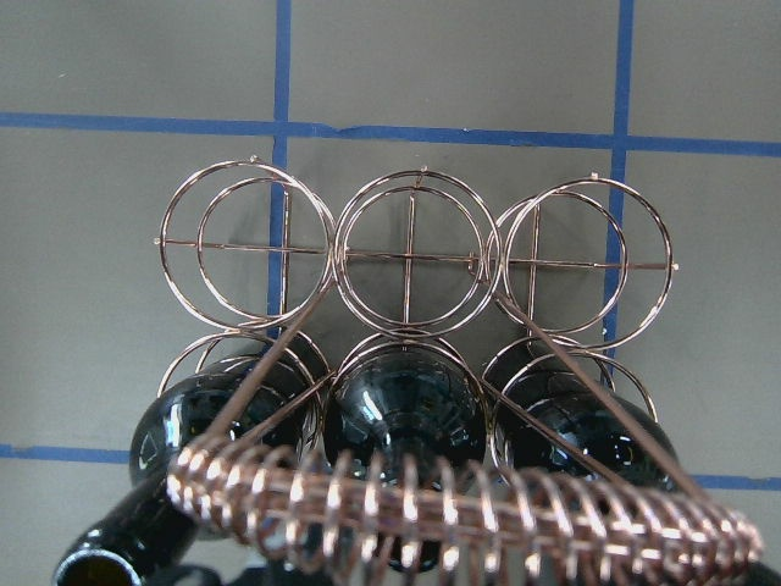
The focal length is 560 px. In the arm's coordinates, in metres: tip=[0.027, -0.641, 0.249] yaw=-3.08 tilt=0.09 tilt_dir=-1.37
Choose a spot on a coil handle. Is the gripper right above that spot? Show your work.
Coil handle: at (465, 513)
Going straight down, the gripper lands at: (436, 501)
Offset right in the image ~ 0.004 m
Offset up in the image ~ 0.014 m, ignoring height (the point only appears below the landing spot because of the viewpoint)
Image right, in the arm's axes = (cos(yaw), sin(yaw)) = (cos(-3.08), sin(-3.08)) = (-0.998, -0.062)
Image up, in the arm's axes = (-sin(yaw), cos(yaw)) = (0.062, -0.998)
Move = offset right * image right + offset up * image up = 0.004 * (-0.998, -0.062) + 0.014 * (0.062, -0.998) = (-0.003, -0.014) m
New position = tip + move = (0.027, -0.641) + (-0.003, -0.014) = (0.024, -0.655) m
Distance to move = sqrt((-0.003)**2 + (-0.014)**2) = 0.014 m
Lined up (within 0.02 m)? 0.014 < 0.02, so yes
